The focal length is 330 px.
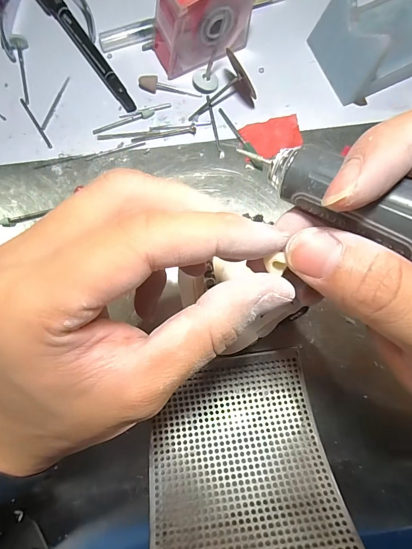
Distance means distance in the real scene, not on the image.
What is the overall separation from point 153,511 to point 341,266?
0.512 ft

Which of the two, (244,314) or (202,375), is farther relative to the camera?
(202,375)

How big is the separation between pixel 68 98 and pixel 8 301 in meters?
0.212

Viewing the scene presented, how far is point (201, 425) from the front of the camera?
0.191 m

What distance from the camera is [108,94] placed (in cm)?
24.5

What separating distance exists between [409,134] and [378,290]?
0.043 meters

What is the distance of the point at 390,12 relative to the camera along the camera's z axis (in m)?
0.253

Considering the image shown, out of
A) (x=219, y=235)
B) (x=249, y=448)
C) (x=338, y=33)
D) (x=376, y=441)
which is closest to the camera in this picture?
(x=219, y=235)

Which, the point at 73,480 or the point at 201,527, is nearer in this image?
the point at 201,527

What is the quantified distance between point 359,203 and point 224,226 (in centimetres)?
3.9

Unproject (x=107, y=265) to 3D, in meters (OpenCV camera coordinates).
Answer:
(-0.028, -0.002, 0.092)

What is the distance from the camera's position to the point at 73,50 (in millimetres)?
250

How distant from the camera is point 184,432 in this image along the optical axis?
0.190 metres

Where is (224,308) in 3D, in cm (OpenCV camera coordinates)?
(0.6, 1.1, 10.8)

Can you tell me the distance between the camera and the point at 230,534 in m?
0.153

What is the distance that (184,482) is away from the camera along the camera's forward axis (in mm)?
173

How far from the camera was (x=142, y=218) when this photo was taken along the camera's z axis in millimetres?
96

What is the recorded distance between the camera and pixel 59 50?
25.0 centimetres

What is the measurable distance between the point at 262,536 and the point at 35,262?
161 mm

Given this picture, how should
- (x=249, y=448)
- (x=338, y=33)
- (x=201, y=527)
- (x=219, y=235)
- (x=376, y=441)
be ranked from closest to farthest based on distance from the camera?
(x=219, y=235), (x=201, y=527), (x=249, y=448), (x=376, y=441), (x=338, y=33)

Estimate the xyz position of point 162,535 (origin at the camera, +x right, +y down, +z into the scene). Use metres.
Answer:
(-0.022, 0.129, 0.155)

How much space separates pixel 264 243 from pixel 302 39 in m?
0.233

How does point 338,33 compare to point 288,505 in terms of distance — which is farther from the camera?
point 338,33
